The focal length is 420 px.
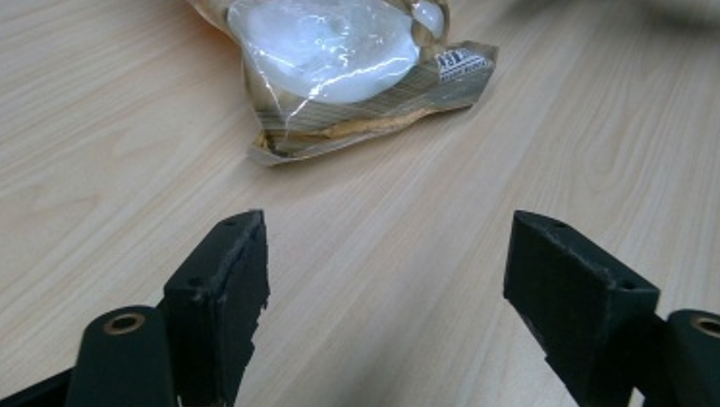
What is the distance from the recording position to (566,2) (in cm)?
30.2

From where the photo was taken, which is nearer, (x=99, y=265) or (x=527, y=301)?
(x=527, y=301)

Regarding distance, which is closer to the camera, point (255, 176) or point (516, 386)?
point (516, 386)

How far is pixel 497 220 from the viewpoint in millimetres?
179

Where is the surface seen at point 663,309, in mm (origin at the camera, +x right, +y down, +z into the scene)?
(117, 41, 162)

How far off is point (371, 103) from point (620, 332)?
0.459ft

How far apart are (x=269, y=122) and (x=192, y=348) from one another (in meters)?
0.119

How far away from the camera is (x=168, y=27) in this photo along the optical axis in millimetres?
234

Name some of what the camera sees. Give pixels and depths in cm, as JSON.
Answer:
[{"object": "bag", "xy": [348, 60], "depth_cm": 18.6}]

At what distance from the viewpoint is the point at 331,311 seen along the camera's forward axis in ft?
0.481

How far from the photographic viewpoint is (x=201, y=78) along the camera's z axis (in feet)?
0.696

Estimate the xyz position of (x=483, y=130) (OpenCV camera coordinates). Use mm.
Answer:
(62, -37, 212)

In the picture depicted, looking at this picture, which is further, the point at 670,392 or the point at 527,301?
the point at 527,301

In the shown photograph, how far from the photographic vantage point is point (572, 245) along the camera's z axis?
0.266ft

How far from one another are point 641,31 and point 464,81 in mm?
170

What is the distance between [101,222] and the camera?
0.157m

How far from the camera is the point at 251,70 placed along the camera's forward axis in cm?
17.7

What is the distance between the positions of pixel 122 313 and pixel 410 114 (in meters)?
0.154
